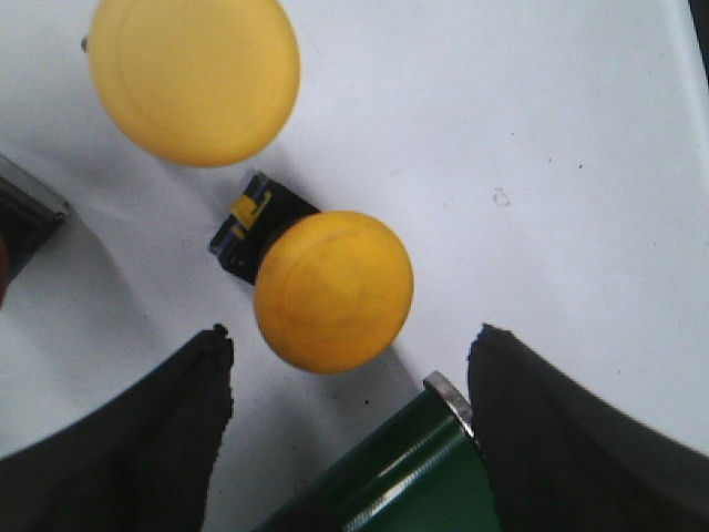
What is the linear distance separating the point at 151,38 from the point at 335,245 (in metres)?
0.054

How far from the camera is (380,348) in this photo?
0.429ft

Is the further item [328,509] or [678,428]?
[678,428]

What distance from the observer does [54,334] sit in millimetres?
172

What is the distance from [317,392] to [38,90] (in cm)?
13.6

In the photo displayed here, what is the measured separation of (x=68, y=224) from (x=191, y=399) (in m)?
0.097

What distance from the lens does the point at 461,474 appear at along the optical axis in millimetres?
152

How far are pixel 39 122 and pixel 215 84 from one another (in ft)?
0.282

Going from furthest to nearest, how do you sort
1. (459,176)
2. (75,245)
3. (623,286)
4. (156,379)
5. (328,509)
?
(623,286) > (459,176) > (75,245) > (328,509) > (156,379)

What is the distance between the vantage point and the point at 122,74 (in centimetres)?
9.7

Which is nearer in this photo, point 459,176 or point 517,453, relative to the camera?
point 517,453

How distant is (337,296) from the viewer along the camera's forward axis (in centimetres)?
12.2

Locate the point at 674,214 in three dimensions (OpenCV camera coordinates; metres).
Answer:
(0.151, -0.013, 0.259)

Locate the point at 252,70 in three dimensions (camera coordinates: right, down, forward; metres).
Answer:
(-0.020, -0.033, 0.104)

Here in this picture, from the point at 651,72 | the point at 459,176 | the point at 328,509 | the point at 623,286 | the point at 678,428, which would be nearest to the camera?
the point at 328,509

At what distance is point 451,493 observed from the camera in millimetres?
152

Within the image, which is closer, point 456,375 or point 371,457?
point 371,457

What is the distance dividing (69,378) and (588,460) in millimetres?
161

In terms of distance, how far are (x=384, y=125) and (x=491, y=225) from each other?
0.206 feet

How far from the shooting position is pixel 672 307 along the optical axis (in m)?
0.273

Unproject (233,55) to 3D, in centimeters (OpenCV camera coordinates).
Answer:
(-2.3, -3.5, 10.2)

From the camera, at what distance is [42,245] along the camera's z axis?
0.541ft

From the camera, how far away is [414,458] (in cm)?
14.9
